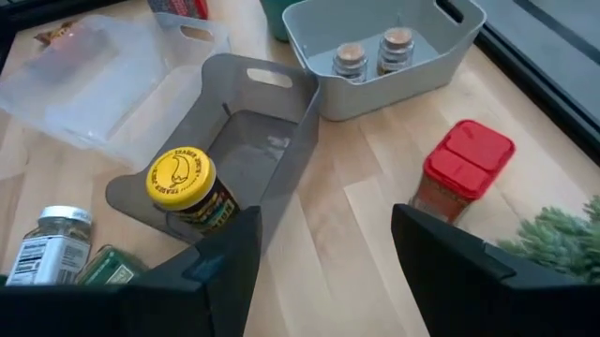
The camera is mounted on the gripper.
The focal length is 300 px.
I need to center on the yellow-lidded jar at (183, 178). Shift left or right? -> Going by the photo, left.
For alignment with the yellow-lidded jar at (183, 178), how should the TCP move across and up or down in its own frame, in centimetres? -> It's 9.3 cm to the left and 2.8 cm down in the gripper's frame.
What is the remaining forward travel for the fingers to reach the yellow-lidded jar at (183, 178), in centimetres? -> Approx. 10.6 cm.
